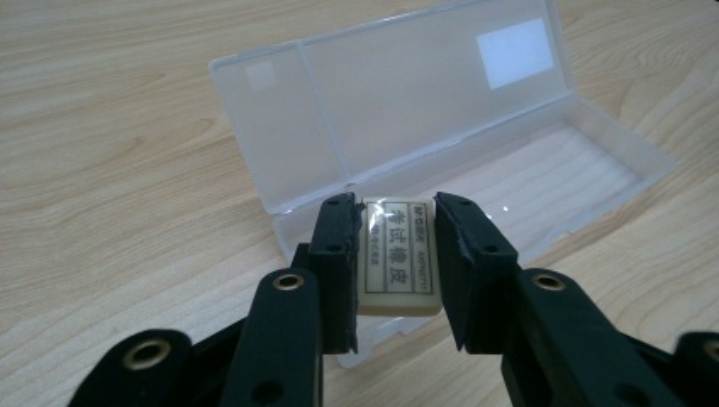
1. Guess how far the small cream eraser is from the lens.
93 millimeters
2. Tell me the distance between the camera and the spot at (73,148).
215 millimeters
